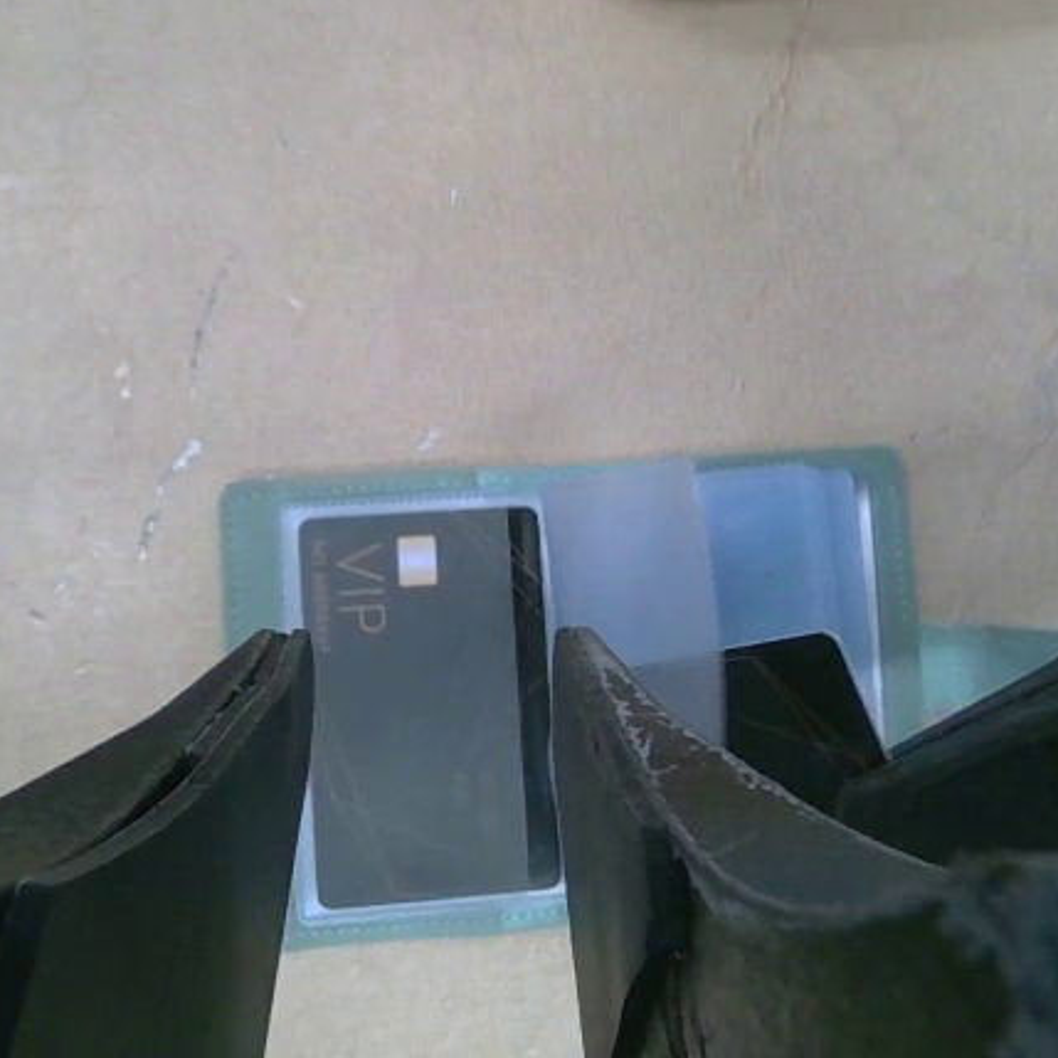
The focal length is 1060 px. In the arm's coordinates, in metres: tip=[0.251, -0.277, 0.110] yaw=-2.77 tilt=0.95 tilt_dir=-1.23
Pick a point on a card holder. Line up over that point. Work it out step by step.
Card holder: at (257, 521)
Going straight down, the gripper lands at: (425, 634)
Offset right in the picture ≈ -0.039 m
Offset up in the picture ≈ 0.025 m
Picture right, in the arm's axes = (cos(yaw), sin(yaw)) = (cos(-2.77), sin(-2.77)) = (-0.932, -0.363)
Picture up, in the arm's axes = (-sin(yaw), cos(yaw)) = (0.363, -0.932)
Move = offset right × picture right + offset up × picture up = -0.039 × (-0.932, -0.363) + 0.025 × (0.363, -0.932) = (0.045, -0.009) m
Target = tip + move = (0.251, -0.277) + (0.045, -0.009) = (0.296, -0.286) m
Length of the move = √(0.045² + (-0.009)²) = 0.046 m
Lined up to begin with (within 0.02 m)? 0.046 ≥ 0.02, so no
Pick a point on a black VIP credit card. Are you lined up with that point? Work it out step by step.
Black VIP credit card: at (422, 701)
Going straight down, the gripper lands at: (425, 634)
Offset right in the picture ≈ 0.000 m
Offset up in the picture ≈ -0.015 m
Picture right, in the arm's axes = (cos(yaw), sin(yaw)) = (cos(-2.77), sin(-2.77)) = (-0.932, -0.363)
Picture up, in the arm's axes = (-sin(yaw), cos(yaw)) = (0.363, -0.932)
Move = offset right × picture right + offset up × picture up = 0.000 × (-0.932, -0.363) + (-0.015) × (0.363, -0.932) = (-0.005, 0.014) m
Target = tip + move = (0.251, -0.277) + (-0.005, 0.014) = (0.246, -0.263) m
Length of the move = √((-0.005)² + 0.014²) = 0.015 m
Lined up (within 0.02 m)? 0.015 < 0.02, so yes
